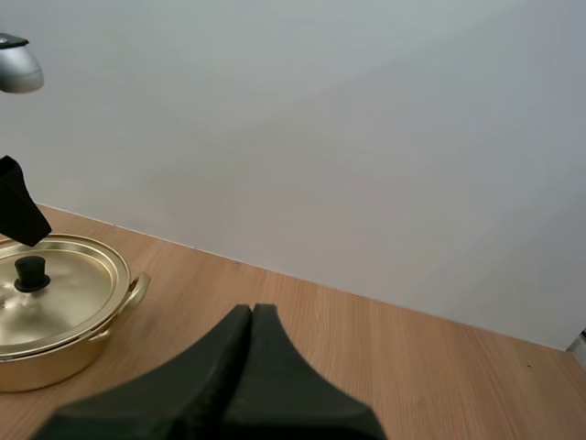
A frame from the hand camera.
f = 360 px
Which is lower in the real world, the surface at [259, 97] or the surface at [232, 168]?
the surface at [232, 168]
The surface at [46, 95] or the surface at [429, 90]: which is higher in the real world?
the surface at [429, 90]
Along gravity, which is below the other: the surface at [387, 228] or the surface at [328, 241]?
the surface at [328, 241]
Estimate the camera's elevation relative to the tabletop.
approximately 34.5 cm
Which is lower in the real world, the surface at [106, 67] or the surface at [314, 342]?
the surface at [314, 342]
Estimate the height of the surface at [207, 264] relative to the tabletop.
approximately 0.0 cm
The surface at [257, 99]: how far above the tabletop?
approximately 25.0 cm
